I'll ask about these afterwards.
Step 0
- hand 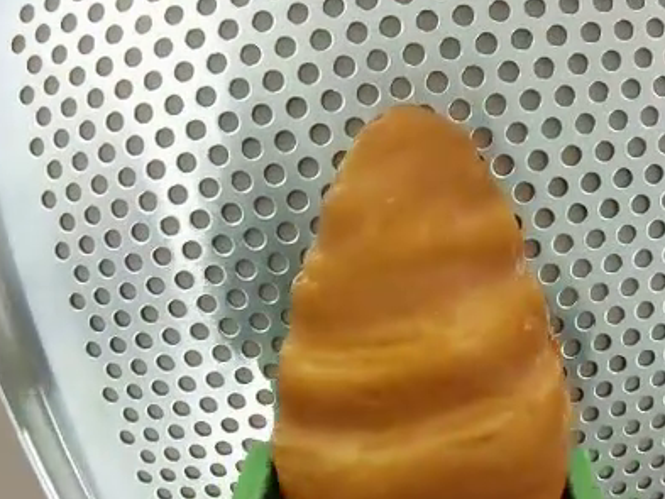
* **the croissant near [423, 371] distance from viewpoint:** 108mm.
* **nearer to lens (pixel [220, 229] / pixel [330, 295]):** Pixel [330, 295].
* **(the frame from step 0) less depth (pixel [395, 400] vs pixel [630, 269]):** Pixel [395, 400].
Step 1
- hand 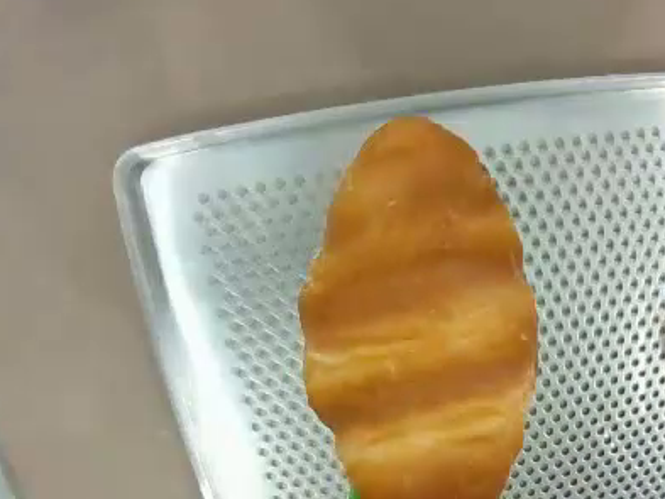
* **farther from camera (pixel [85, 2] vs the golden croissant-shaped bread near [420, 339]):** Pixel [85, 2].
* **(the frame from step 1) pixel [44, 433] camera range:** 281mm.
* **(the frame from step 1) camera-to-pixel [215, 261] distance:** 265mm.
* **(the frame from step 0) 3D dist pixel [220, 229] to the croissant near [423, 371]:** 65mm.
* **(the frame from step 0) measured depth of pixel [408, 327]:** 109mm.
